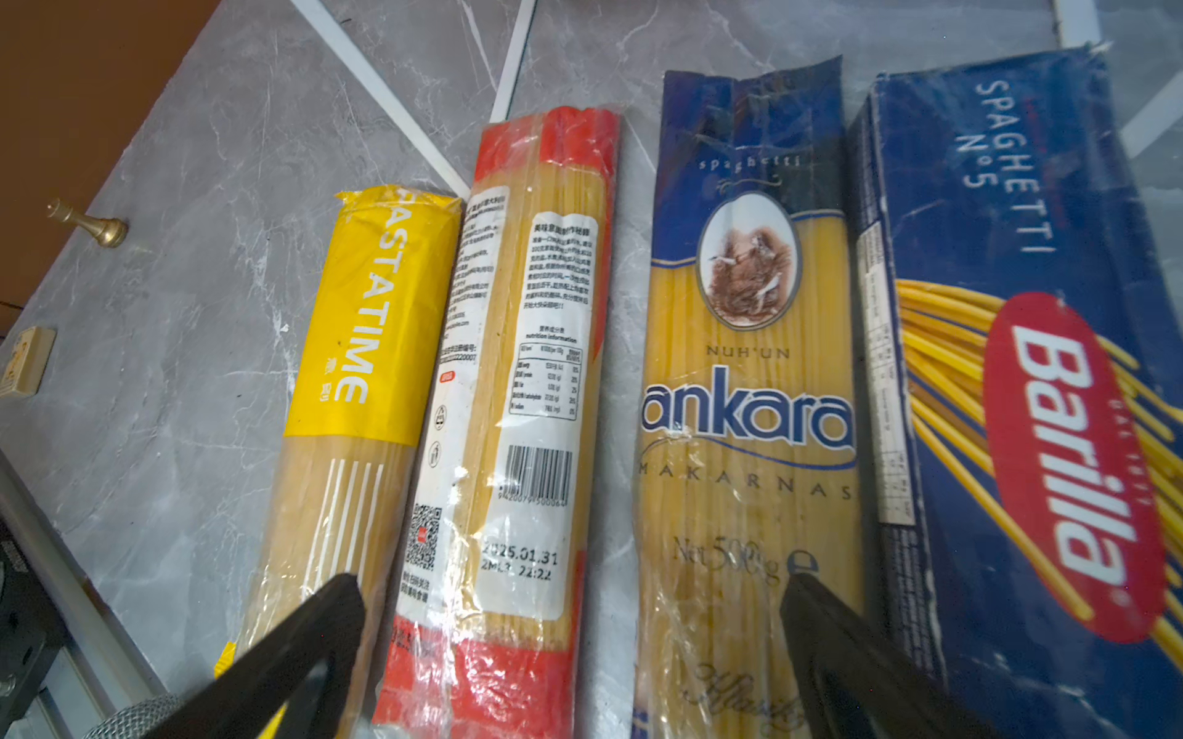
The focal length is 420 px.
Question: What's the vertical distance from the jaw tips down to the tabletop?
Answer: Around 8.8 cm

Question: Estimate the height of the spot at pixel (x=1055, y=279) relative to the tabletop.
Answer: Around 4.0 cm

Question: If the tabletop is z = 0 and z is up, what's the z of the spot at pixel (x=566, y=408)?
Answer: Around 2.8 cm

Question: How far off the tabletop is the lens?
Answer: Around 18.9 cm

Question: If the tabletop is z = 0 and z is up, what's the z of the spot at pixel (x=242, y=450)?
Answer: Around 0.0 cm

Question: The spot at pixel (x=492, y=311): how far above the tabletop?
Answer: Around 3.3 cm

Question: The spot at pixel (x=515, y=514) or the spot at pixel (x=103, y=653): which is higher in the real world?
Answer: The spot at pixel (x=515, y=514)

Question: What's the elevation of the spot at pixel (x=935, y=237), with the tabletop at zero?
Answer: Around 3.8 cm

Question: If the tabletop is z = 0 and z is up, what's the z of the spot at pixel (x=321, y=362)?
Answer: Around 3.4 cm

